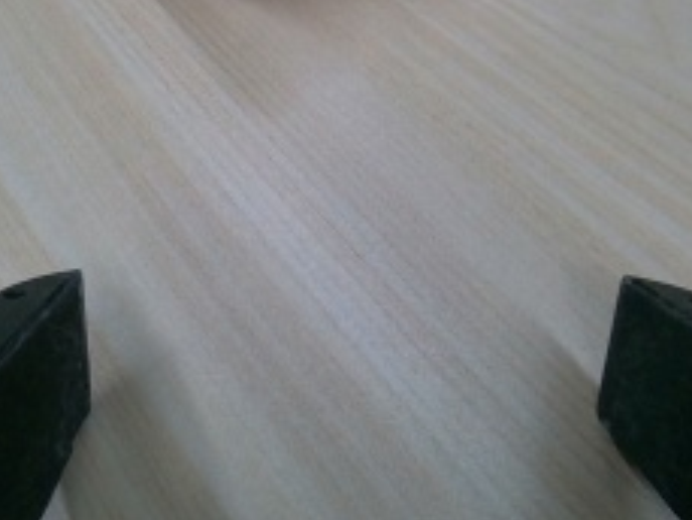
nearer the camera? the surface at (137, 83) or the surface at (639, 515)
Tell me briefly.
It looks like the surface at (639, 515) is nearer.
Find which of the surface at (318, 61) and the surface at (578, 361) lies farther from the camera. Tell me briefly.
The farther one is the surface at (318, 61).
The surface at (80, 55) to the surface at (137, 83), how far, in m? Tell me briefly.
Somewhere around 0.015 metres.
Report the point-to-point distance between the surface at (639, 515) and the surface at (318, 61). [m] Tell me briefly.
Around 0.100 metres, point to point.
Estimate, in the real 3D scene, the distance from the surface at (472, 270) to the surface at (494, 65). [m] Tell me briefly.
0.050 metres
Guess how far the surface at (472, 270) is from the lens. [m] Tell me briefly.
It's roughly 0.117 metres from the lens.
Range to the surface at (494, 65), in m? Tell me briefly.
Depth: 0.141 metres.
